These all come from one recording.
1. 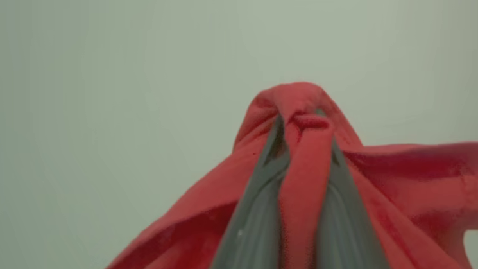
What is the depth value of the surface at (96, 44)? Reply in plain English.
Roughly 0.53 m from the viewpoint.
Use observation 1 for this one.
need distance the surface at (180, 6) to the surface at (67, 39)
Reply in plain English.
0.19 m
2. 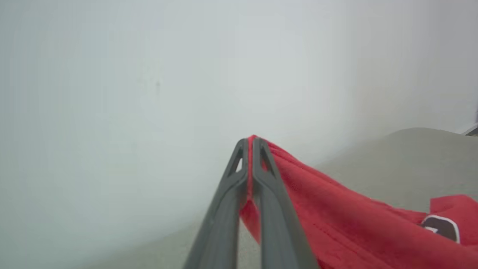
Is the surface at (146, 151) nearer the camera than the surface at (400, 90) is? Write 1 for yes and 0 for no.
1
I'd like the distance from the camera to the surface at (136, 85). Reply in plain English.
The camera is 0.43 m from the surface at (136, 85).
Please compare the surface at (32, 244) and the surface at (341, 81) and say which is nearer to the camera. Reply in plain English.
The surface at (32, 244) is in front.
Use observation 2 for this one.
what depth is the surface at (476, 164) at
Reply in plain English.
The surface at (476, 164) sits about 0.36 m away.
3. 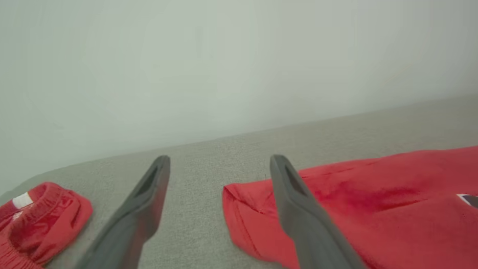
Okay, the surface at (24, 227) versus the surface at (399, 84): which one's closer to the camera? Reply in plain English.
The surface at (24, 227) sits closer.
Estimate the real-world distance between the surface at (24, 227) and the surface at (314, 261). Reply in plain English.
Approximately 0.26 m.
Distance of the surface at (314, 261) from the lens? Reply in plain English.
Somewhere near 0.07 m.
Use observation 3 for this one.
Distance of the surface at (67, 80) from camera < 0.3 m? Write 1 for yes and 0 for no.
0
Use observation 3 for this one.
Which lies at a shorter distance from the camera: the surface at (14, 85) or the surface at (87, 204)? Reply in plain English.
Pretty sure it's the surface at (87, 204).
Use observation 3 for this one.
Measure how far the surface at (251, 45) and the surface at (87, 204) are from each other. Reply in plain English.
About 0.38 m, straight-line.
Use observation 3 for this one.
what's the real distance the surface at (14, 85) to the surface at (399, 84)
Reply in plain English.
approx 0.79 m
